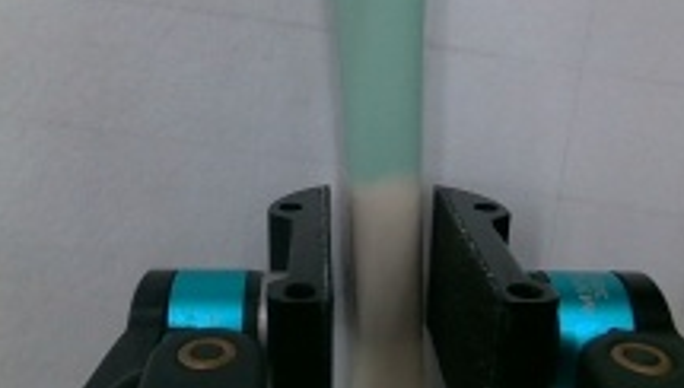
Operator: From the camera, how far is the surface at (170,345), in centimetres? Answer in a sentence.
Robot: The surface at (170,345) appears at a camera distance of 6.8 centimetres.
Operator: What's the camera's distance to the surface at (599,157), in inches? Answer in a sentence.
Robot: Along the camera's viewing axis, the surface at (599,157) is 4.4 inches out.
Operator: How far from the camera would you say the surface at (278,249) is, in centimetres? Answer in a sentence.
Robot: Relative to the camera, the surface at (278,249) sits at a depth of 8.7 centimetres.
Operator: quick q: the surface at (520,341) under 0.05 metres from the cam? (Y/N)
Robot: N
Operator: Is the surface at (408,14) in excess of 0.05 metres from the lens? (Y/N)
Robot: Y
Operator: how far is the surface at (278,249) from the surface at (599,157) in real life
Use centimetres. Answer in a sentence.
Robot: The vector from the surface at (599,157) to the surface at (278,249) has a length of 5.6 centimetres.
